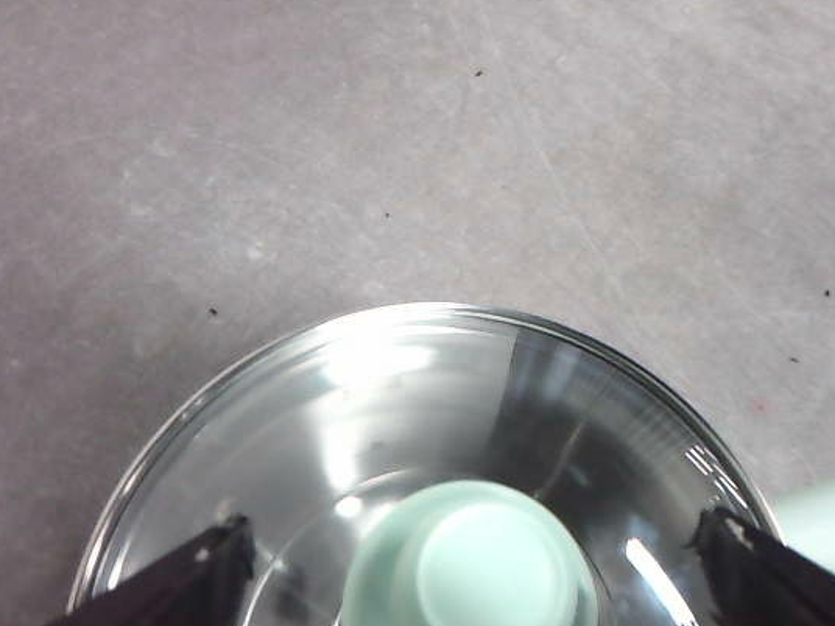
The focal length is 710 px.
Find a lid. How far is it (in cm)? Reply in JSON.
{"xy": [371, 408], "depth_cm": 18.7}
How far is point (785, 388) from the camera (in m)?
0.36
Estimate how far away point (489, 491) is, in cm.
12.7
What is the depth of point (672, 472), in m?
0.18
